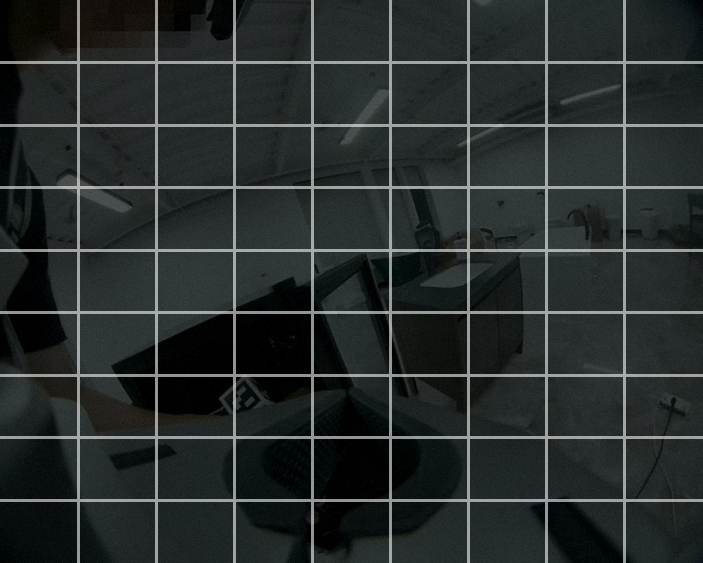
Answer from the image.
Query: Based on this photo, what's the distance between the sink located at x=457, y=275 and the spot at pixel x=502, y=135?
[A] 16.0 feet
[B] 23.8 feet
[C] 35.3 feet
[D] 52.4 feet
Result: A
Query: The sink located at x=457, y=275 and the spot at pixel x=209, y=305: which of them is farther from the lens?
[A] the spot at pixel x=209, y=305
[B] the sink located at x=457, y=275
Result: A
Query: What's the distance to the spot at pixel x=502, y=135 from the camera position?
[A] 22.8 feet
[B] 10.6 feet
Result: B
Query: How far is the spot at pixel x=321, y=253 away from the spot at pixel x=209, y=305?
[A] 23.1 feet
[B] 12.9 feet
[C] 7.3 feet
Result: C
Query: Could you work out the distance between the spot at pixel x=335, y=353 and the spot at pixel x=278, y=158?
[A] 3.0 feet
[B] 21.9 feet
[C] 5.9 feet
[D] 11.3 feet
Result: D
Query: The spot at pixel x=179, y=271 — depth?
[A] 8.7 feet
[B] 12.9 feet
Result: A
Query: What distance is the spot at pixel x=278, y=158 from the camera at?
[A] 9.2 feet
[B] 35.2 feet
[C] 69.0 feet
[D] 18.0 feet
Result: A
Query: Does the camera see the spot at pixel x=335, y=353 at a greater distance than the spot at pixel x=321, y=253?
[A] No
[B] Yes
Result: A
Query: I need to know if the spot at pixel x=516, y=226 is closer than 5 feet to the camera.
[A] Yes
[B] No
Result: B
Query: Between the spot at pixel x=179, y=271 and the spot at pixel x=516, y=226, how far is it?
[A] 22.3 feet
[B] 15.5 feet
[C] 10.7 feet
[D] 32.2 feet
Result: A
